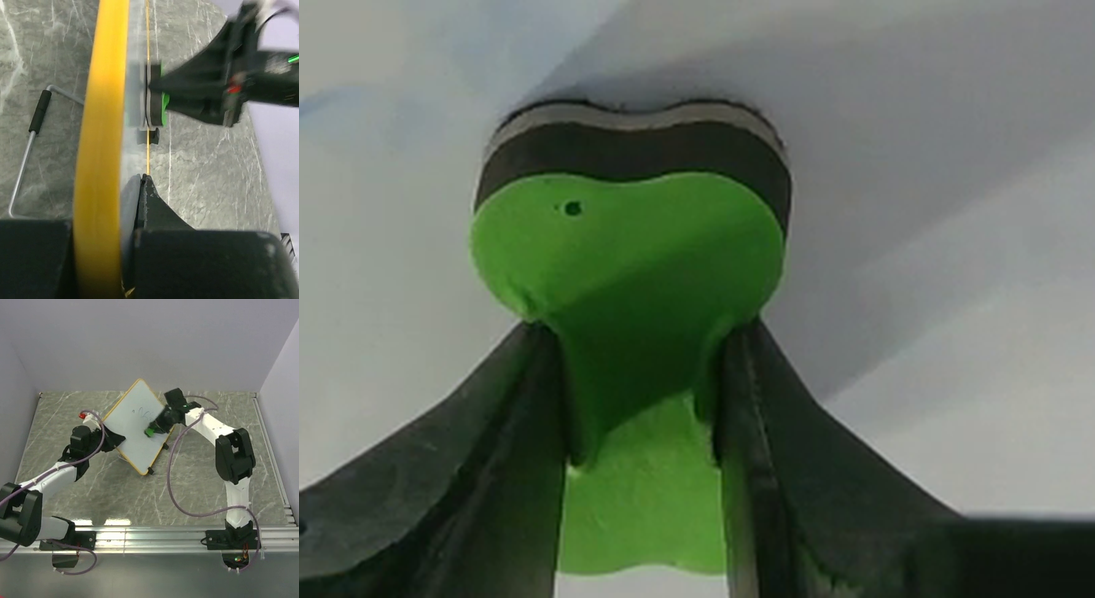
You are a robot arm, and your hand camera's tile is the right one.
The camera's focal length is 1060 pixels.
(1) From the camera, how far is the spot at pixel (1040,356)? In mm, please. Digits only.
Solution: 167
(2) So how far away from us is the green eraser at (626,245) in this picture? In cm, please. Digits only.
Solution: 12.4
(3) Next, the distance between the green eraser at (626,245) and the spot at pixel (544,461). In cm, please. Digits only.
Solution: 2.6
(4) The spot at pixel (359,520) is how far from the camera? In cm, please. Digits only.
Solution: 7.7
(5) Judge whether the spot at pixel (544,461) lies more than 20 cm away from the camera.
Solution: No.
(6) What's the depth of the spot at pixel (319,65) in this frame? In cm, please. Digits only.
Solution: 13.2
